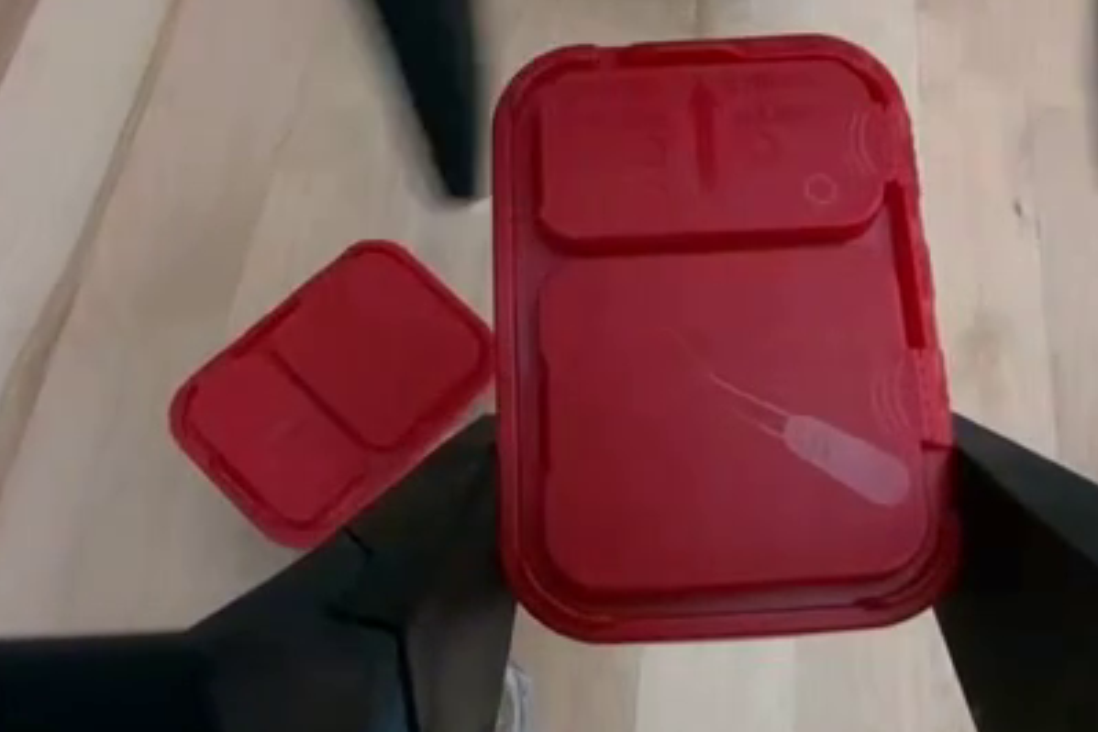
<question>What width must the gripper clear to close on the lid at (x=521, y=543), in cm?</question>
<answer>approx. 4.5 centimetres</answer>
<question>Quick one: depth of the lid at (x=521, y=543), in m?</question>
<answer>approx. 0.087 metres</answer>
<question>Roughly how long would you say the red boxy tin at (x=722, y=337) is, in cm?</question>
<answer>approx. 6.3 centimetres</answer>
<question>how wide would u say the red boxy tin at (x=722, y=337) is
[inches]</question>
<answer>approx. 1.8 inches</answer>
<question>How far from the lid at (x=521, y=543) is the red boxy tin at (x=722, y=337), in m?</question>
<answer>approx. 0.029 metres</answer>
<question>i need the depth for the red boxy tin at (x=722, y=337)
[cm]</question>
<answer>approx. 9.1 centimetres</answer>
